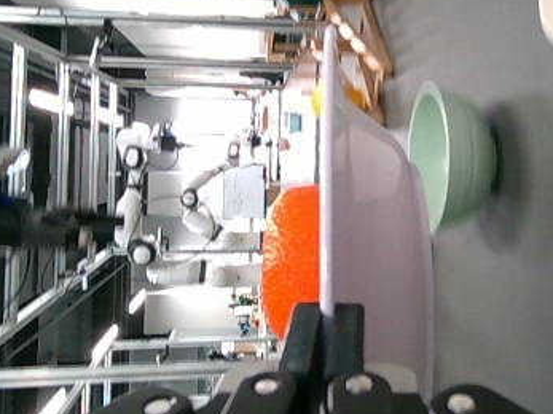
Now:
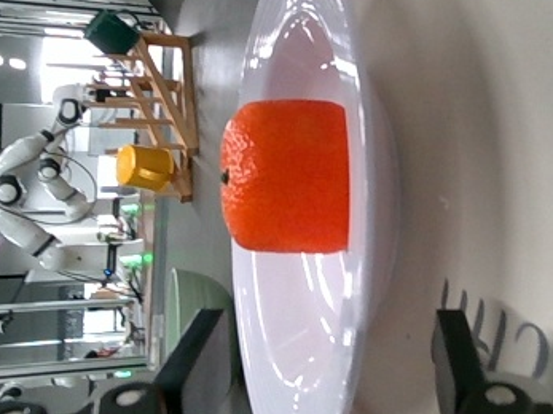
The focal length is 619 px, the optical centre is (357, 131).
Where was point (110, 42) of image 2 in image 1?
[299, 0]
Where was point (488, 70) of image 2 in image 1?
out of view
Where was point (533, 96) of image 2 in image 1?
out of view
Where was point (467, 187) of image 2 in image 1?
out of view
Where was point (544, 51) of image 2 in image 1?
out of view
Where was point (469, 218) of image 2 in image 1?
out of view
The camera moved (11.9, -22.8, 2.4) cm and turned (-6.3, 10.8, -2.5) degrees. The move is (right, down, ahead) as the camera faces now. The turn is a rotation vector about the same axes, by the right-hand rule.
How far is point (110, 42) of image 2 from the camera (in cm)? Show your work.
Match in image 1: (299, 0)
Lens distortion: small
Without the rotation = (299, 0) rotated by (6.3, -10.8, 2.5) degrees = (182, -85)
Parallax in y = -85 - 42 = -127 px
Pixels from centre = -85 - 131 = -216 px
Depth = (focal length * move down - pixels from centre * move ahead) / parallax = (619 * (-22.8) - (-216) * 2.4) / (-127) = (-14113.2 - (-518.4)) / (-127) = -13594.8 / (-127) = 107.0 cm
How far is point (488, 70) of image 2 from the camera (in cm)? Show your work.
Match in image 1: out of view, so can't triangulate
Depth by eye ≈ 18.2 cm
